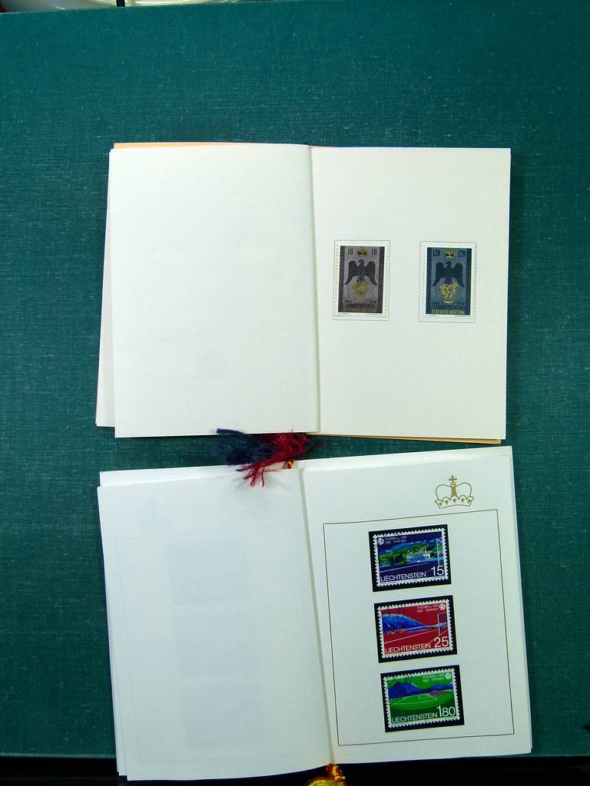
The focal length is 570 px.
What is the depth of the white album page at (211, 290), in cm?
29.2
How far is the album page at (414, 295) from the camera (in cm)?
29.2
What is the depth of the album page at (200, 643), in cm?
28.6
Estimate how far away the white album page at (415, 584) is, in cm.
28.8
